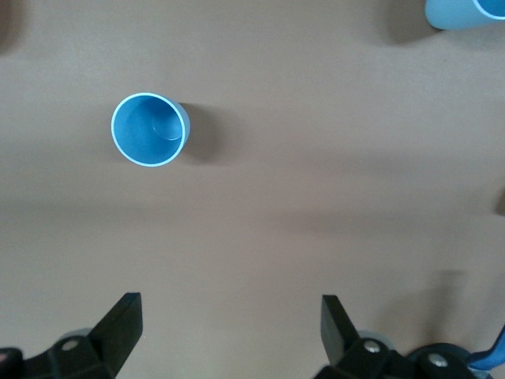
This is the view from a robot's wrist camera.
Give me the range from the camera to the sky-blue cup @ (150, 125). Measure in centimetres. No need to be exact.
Answer: 42 cm
Left or right of the gripper: the sky-blue cup @ (150, 125)?
Answer: left
wrist camera vertical offset from the gripper axis to the sky-blue cup @ (150, 125)
Measure in centimetres. No need to be exact.
Answer: up by 12 cm
